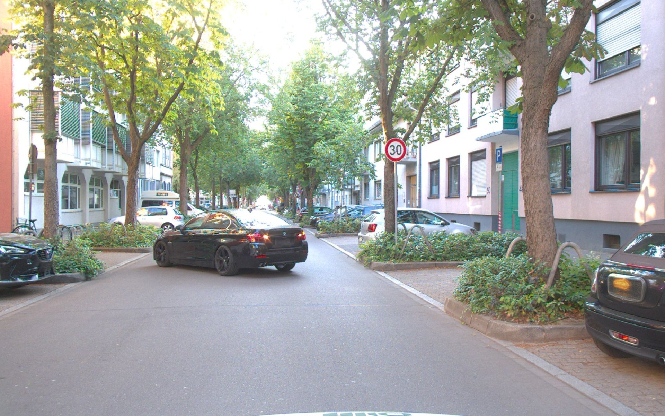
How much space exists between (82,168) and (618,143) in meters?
27.3

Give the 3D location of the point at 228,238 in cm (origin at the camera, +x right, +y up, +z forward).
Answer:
(-243, -72, 1239)

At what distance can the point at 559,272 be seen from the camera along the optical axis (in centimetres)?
715

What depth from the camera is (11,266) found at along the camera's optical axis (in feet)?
31.3

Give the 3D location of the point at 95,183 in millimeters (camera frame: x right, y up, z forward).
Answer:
(-15498, 1284, 35788)

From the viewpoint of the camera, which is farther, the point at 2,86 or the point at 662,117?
the point at 2,86

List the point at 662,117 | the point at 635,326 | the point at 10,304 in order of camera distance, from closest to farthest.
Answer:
the point at 635,326
the point at 10,304
the point at 662,117

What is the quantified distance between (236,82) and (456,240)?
20.2 meters

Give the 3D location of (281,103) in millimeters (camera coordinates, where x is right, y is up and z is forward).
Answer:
(-3269, 5572, 32454)

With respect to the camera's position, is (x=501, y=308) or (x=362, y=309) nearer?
(x=501, y=308)

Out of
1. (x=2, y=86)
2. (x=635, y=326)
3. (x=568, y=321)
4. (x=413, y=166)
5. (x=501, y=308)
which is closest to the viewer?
(x=635, y=326)

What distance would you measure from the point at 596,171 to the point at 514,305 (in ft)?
35.6

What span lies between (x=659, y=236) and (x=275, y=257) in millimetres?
8013

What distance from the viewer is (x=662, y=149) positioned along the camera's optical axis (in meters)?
13.3

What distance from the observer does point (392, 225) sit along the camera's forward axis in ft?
50.2

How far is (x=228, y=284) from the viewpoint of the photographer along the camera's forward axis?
1103 cm

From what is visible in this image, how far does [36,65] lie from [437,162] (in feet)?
73.6

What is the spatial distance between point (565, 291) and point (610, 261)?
1.15m

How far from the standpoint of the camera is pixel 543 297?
22.0 feet

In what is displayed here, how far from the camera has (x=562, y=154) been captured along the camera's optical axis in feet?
60.7

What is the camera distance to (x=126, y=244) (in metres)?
19.0

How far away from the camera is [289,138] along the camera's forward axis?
40.4m

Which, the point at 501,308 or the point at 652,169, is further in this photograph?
the point at 652,169
